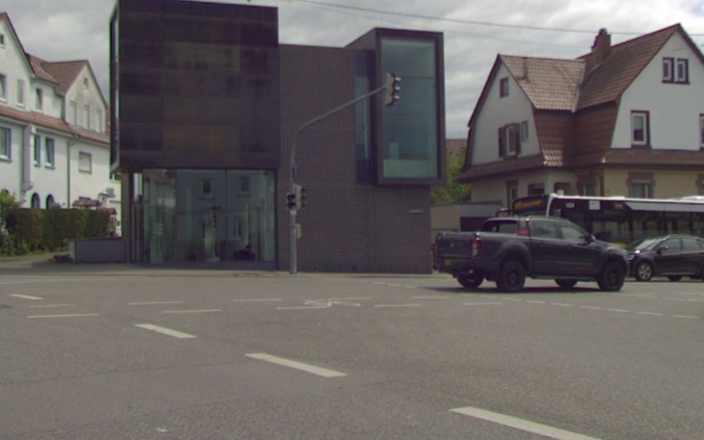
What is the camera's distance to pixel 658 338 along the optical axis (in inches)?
462

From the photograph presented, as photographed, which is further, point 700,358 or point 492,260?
point 492,260

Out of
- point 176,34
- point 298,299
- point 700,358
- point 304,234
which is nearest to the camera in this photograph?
point 700,358

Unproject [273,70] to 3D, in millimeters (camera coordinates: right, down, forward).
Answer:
(-3049, -5621, 31528)

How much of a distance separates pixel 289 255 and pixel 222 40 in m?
8.44

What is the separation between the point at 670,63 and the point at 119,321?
32.9m

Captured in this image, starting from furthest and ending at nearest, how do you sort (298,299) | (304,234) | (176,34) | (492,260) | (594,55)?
(594,55) > (304,234) > (176,34) > (492,260) > (298,299)

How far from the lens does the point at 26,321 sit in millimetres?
12072

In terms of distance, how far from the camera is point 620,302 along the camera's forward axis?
1981 cm

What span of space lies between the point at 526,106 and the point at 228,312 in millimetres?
28531

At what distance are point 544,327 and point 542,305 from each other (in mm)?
4854

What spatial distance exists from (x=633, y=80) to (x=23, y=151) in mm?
31778

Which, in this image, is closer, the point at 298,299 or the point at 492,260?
the point at 298,299

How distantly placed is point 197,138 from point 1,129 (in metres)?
18.3

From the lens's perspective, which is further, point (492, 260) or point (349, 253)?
point (349, 253)

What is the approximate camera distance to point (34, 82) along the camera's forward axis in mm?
46453

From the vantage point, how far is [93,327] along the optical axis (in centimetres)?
1140

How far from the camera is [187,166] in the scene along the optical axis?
1189 inches

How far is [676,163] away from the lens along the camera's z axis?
37.9 meters

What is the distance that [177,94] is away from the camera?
30189 millimetres

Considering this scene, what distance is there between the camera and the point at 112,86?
106ft

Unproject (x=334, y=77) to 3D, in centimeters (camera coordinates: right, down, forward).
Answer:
(-74, -557, 3299)

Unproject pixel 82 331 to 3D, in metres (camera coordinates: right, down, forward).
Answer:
(-3.68, 1.48, 11.02)
